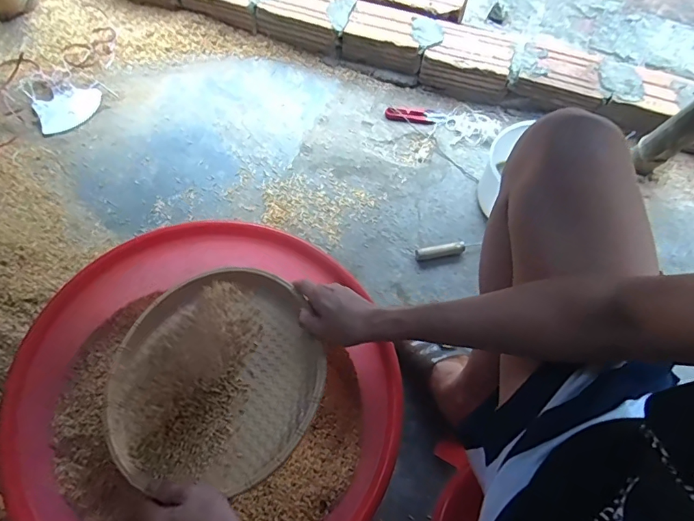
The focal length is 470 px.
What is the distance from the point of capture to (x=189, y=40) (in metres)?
0.98

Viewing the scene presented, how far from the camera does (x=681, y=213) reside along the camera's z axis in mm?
882

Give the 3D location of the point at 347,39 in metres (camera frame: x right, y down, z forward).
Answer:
(0.001, -0.432, 0.930)

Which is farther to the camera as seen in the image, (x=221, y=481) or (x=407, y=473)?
(x=407, y=473)

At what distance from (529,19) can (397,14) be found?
0.31 meters

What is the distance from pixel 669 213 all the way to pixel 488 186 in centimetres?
34.9

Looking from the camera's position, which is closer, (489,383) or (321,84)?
(489,383)

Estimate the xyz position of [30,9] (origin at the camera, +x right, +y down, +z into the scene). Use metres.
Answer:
(-0.665, -0.526, 0.976)

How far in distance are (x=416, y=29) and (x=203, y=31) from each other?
0.44 meters

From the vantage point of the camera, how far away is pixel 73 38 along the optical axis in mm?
957

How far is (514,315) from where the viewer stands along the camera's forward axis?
410mm

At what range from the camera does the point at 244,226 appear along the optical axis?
2.081 feet

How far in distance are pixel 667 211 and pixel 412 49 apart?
560mm

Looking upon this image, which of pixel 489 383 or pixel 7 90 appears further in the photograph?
pixel 7 90

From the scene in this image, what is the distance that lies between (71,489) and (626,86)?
1091 mm

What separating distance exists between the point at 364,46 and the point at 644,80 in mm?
530

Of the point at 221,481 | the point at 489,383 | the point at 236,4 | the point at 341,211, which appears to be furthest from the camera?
the point at 236,4

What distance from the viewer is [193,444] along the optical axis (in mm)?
492

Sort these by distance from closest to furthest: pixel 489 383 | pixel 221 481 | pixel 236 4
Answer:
pixel 221 481, pixel 489 383, pixel 236 4

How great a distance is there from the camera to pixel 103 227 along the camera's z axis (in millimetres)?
779

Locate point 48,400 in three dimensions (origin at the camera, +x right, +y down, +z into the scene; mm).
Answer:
(-387, 181, 584)

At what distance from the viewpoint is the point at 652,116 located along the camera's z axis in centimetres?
88.3

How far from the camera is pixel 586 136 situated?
1.393 feet
